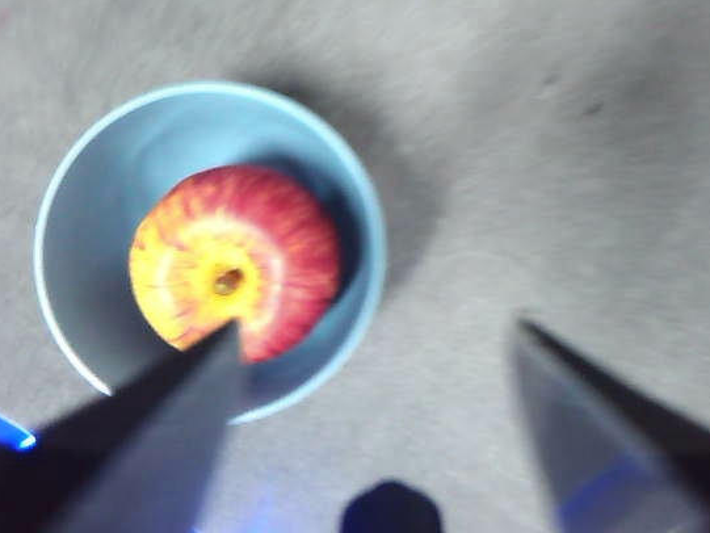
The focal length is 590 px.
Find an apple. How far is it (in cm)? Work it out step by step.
Position in the image: (235, 261)
Edges: (131, 242), (340, 279)
Size in pixels = √((340 - 131)² + (279 - 242)²) = 212 px
True size ≈ 7.4 cm
Distance from the camera = focal length × true size / size in pixels = 590 × 7.4 / 212 = 20.6 cm
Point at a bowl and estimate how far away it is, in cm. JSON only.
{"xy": [91, 184], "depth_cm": 22.3}
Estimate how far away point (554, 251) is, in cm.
27.5
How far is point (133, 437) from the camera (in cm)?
8.0
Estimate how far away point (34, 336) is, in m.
0.264
